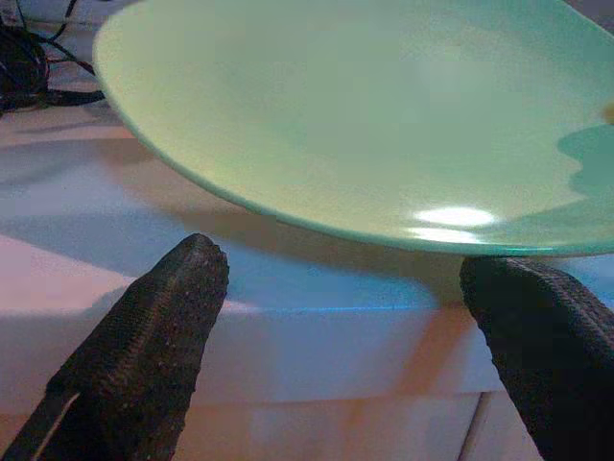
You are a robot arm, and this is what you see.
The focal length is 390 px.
more remote of point (x=531, y=429) and point (x=368, y=366):
point (x=368, y=366)
point (x=281, y=365) distance from viewpoint (mm):
117
depth to point (x=440, y=50) (mm):
186
distance from camera to point (x=367, y=57) (mm):
175
measured depth of point (x=523, y=214) (mm):
112
distance between point (x=281, y=365) and point (x=523, y=214) (mm):
85
